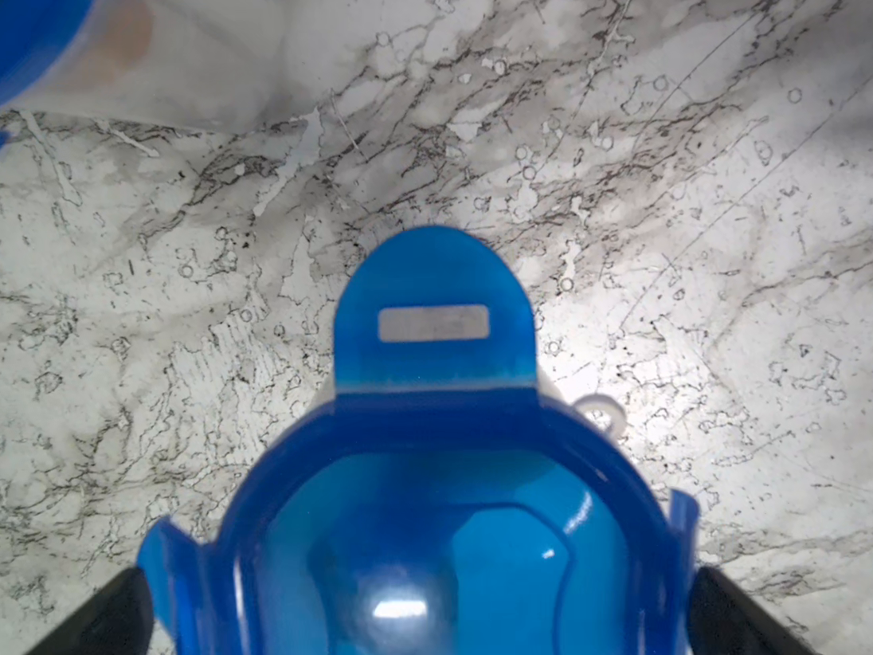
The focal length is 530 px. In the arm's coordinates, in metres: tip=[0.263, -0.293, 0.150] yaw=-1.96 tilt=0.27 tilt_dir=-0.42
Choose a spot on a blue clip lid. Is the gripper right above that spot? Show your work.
Blue clip lid: at (432, 595)
Spot straight below the gripper: (405, 593)
Offset right in the image ≈ 0.004 m
Offset up in the image ≈ 0.005 m
Image right, in the arm's axes = (cos(yaw), sin(yaw)) = (cos(-1.96), sin(-1.96)) = (-0.379, -0.925)
Image up, in the arm's axes = (-sin(yaw), cos(yaw)) = (0.925, -0.379)
Move = offset right · image right + offset up · image up = 0.004 · (-0.379, -0.925) + 0.005 · (0.925, -0.379) = (0.003, -0.006) m
New position = tip + move = (0.263, -0.293) + (0.003, -0.006) = (0.266, -0.299) m
Length of the move = √(0.003² + (-0.006)²) = 0.007 m
Lined up (within 0.02 m)? 0.007 < 0.02, so yes
